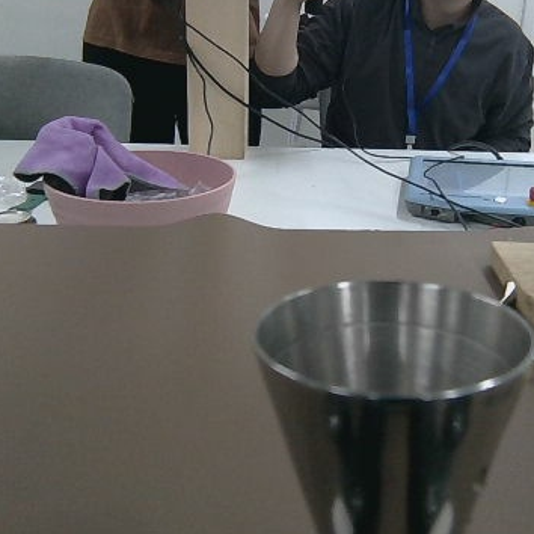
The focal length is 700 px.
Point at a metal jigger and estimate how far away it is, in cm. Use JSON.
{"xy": [394, 379], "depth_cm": 13.7}
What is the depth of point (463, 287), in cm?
49.5
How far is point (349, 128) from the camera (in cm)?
144.6
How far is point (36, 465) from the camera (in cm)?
30.5
